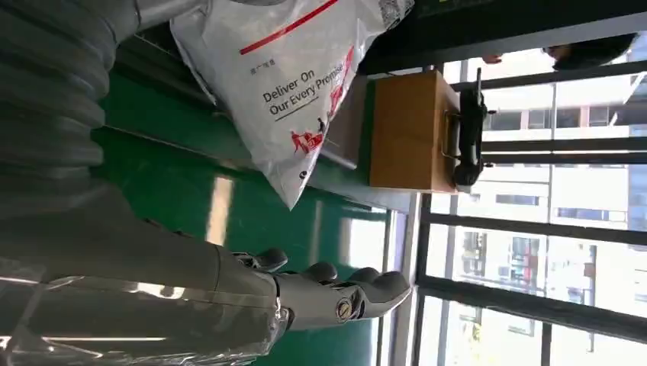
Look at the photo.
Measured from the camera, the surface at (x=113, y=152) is 10.4 inches away.
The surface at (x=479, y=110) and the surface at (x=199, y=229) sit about 17.6 inches from each other.
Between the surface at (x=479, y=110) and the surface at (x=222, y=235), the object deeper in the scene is the surface at (x=479, y=110).
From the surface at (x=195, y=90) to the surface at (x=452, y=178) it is 18.0 inches.
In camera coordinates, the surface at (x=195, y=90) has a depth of 10.8 inches.
